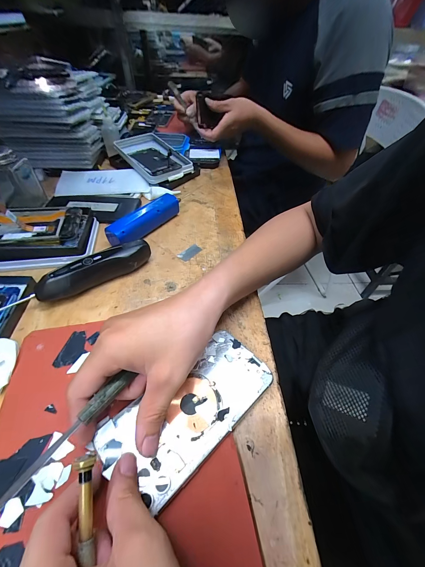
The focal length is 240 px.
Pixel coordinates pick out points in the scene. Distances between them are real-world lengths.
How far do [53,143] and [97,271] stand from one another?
35.9 centimetres

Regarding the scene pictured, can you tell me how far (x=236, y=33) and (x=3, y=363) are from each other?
55.21 inches

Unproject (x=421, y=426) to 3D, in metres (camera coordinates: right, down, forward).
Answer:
(0.207, 0.141, 0.241)

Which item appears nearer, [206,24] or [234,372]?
[234,372]

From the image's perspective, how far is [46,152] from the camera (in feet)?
1.604

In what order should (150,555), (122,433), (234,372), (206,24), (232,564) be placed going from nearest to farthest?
(150,555), (232,564), (122,433), (234,372), (206,24)

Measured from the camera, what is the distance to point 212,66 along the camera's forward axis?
1.416 meters

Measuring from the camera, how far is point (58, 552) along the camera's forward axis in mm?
121

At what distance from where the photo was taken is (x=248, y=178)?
0.784 metres

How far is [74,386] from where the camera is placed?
0.182m

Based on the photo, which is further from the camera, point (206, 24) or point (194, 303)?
point (206, 24)

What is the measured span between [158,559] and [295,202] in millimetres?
774

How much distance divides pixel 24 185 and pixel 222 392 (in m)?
0.456

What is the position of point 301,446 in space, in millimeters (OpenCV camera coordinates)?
(110, 201, 301)

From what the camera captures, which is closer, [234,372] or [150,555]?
[150,555]

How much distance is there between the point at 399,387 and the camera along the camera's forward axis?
0.262 m

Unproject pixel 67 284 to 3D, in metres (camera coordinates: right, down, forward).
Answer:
(-0.173, 0.001, 0.291)

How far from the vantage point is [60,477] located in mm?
189

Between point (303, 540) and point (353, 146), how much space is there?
718 mm

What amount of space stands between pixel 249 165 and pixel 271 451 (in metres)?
0.793

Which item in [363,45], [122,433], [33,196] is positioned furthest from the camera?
[363,45]

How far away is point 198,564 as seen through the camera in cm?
16.3

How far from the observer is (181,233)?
40.6 centimetres
